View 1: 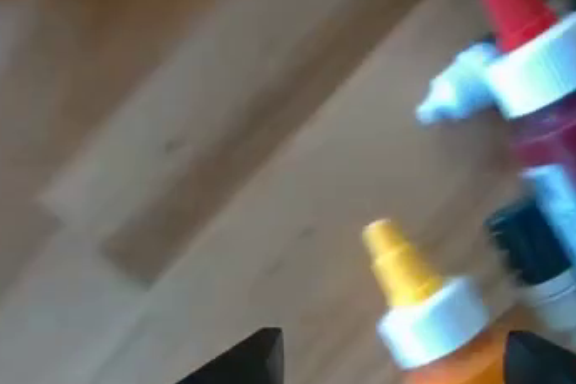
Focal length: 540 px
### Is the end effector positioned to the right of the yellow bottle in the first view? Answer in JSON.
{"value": false}

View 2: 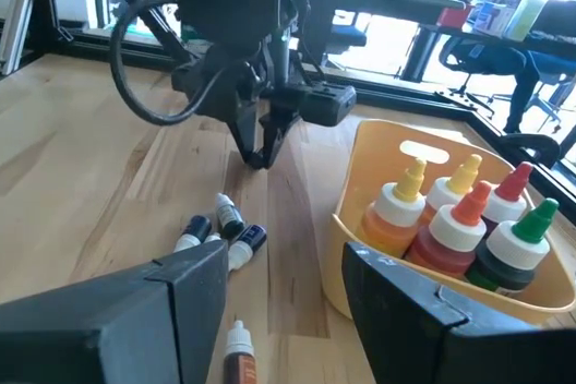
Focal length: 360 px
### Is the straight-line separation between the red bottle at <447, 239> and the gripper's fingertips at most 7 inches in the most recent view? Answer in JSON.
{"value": true}

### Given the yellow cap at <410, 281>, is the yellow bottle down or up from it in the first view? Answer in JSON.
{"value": "down"}

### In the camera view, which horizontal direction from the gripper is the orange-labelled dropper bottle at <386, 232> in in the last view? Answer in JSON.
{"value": "right"}

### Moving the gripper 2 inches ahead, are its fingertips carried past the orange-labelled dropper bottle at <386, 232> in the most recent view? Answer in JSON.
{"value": false}

